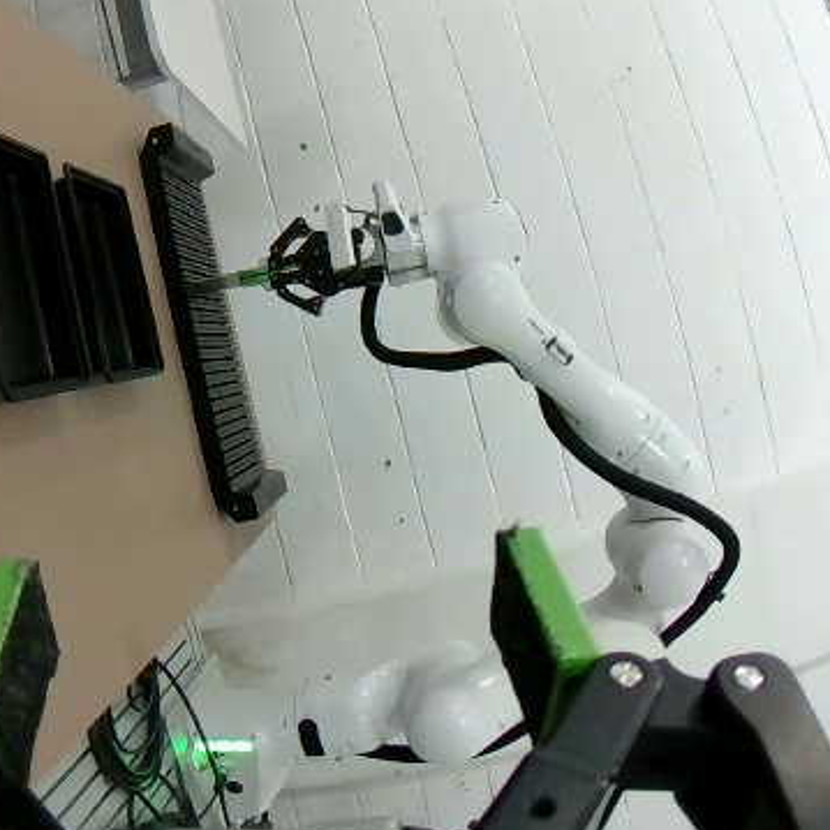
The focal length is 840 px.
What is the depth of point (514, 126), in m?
2.069
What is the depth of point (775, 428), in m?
1.883
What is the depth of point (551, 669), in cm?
10.2
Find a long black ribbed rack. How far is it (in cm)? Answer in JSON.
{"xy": [172, 160], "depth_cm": 100.6}
